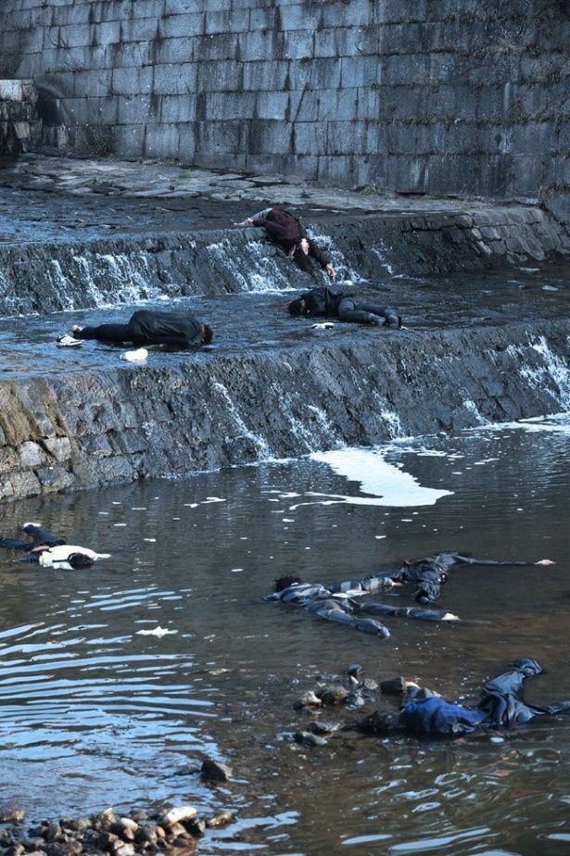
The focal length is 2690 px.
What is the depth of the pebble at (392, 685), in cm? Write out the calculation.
Opposite edges: (379, 686), (406, 686)
Actual span ≈ 10.3 cm
Span in the image = 406 − 379 = 27 px
Distance = focal length × actual span ÷ span in the image = 2690 × 10.3 ÷ 27 = 1026.2 cm
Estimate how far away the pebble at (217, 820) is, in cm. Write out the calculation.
Opposite edges: (205, 825), (233, 814)
Actual span ≈ 9.1 cm
Span in the image = √((233 − 205)² + (825 − 814)²) = 30 px
Distance = focal length × actual span ÷ span in the image = 2690 × 9.1 ÷ 30 = 816.0 cm
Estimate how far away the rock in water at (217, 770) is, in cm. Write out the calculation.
Opposite edges: (199, 770), (231, 770)
Actual span ≈ 10.2 cm
Span in the image = 231 − 199 = 32 px
Distance = focal length × actual span ÷ span in the image = 2690 × 10.2 ÷ 32 = 857.4 cm
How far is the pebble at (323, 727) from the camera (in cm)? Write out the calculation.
Opposite edges: (306, 727), (340, 729)
Actual span ≈ 11.8 cm
Span in the image = √((340 − 306)² + (729 − 727)²) = 34 px
Distance = focal length × actual span ÷ span in the image = 2690 × 11.8 ÷ 34 = 933.6 cm
